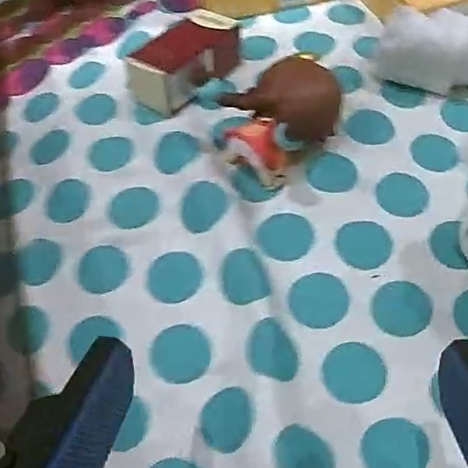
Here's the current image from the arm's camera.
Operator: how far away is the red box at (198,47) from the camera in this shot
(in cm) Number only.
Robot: 26
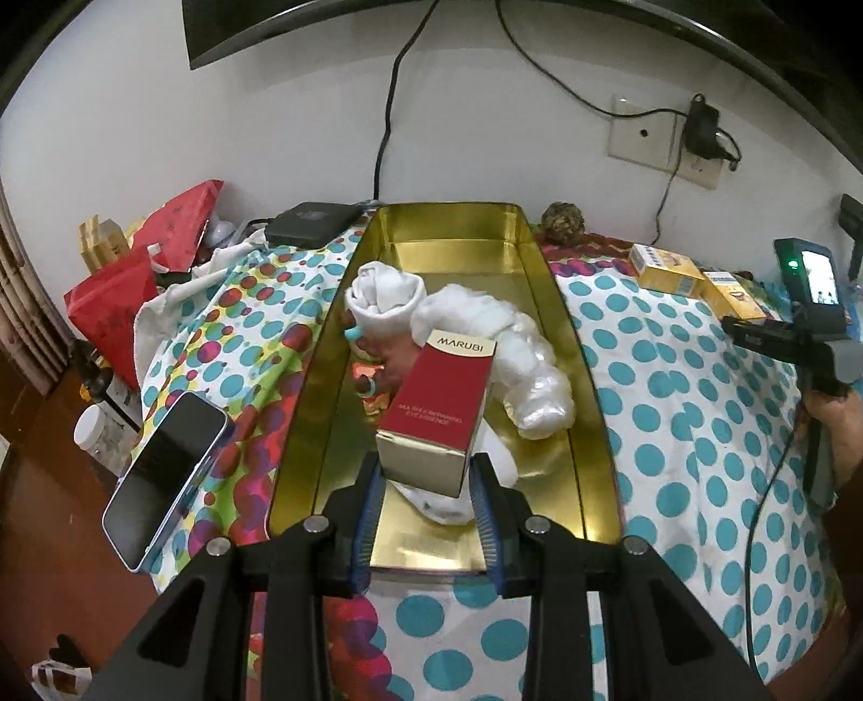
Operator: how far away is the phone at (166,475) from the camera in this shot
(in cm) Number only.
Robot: 18
